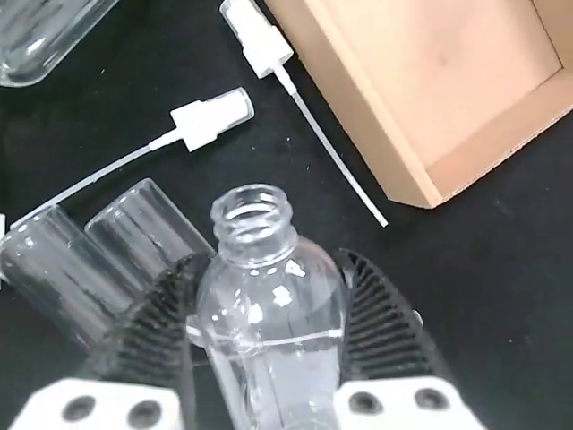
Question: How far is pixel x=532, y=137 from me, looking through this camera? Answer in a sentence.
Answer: Measured from the camera, pixel x=532, y=137 is 0.223 m away.

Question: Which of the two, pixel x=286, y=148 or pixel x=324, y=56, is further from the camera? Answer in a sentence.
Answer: Between pixel x=286, y=148 and pixel x=324, y=56, the object deeper in the scene is pixel x=286, y=148.

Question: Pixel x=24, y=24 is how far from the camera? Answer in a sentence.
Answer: The estimated depth of pixel x=24, y=24 from the camera is 0.190 m.

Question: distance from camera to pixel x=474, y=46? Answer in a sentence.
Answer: In this image, the depth of pixel x=474, y=46 is roughly 0.266 m.

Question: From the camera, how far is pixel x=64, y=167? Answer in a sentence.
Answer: Looking through the camera, pixel x=64, y=167 is about 0.226 m away.

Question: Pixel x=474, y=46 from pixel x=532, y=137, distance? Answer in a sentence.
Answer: The vector from pixel x=474, y=46 to pixel x=532, y=137 has a length of 0.081 m.

